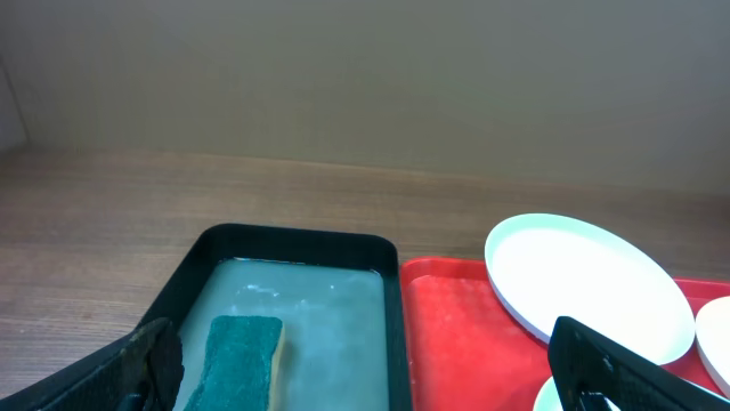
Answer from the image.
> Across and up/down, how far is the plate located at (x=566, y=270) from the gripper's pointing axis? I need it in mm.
221 mm to the right; 168 mm down
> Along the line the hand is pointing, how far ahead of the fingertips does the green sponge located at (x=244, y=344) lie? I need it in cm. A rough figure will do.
~12 cm
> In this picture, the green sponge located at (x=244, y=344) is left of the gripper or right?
Left
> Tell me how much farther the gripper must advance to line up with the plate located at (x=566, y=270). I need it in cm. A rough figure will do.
~26 cm
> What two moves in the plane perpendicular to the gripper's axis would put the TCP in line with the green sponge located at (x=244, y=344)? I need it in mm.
85 mm to the left; 130 mm down
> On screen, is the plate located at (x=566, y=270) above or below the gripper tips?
Above
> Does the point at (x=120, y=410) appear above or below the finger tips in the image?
Below
